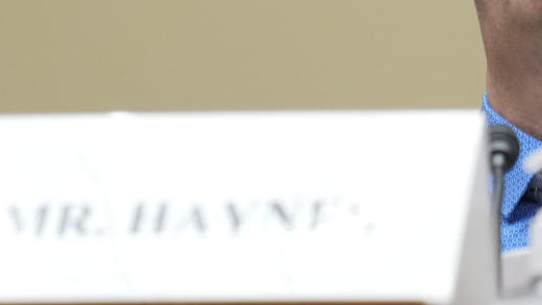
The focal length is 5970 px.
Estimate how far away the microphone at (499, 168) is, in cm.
302.2
